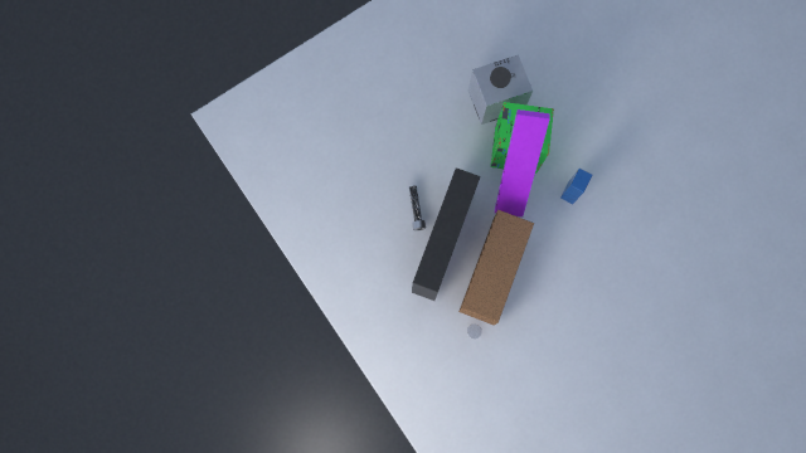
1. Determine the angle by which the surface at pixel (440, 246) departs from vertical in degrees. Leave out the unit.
90
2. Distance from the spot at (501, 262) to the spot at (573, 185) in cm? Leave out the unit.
14
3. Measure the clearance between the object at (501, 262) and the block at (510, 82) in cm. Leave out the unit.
14
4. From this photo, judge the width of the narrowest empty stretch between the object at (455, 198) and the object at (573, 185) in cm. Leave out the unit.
12
